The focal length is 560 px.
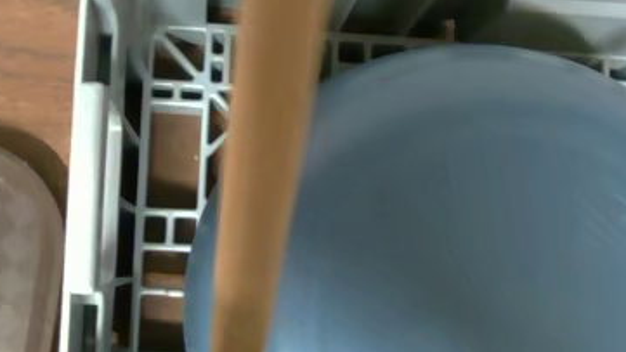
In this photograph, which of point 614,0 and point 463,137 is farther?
point 614,0

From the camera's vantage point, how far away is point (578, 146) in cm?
18.7

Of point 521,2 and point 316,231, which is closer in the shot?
point 316,231

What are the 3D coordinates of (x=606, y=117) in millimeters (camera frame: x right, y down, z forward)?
(89, -17, 192)

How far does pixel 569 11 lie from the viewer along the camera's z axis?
260 millimetres

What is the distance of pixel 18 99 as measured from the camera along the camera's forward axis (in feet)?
0.842

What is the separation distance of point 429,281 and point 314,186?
0.144ft

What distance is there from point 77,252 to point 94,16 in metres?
0.076

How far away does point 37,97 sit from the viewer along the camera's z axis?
25.9cm

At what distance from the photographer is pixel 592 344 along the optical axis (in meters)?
0.177

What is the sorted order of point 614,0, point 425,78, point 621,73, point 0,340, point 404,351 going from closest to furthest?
point 404,351, point 425,78, point 0,340, point 614,0, point 621,73

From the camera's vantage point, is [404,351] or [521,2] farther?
[521,2]

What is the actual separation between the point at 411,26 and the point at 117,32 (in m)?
0.141

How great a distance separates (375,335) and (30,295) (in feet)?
0.547

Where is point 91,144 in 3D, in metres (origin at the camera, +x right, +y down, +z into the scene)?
(-0.068, -0.010, 0.167)

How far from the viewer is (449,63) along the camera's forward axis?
0.193 meters

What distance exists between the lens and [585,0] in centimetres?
25.5

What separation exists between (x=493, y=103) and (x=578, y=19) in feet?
0.348

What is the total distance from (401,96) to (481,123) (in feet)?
0.083

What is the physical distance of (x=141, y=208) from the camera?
24.5 centimetres

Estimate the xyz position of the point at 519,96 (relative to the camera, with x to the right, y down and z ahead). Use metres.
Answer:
(0.062, -0.024, 0.189)

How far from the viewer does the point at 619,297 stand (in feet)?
0.594

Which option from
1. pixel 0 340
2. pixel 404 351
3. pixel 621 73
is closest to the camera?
pixel 404 351
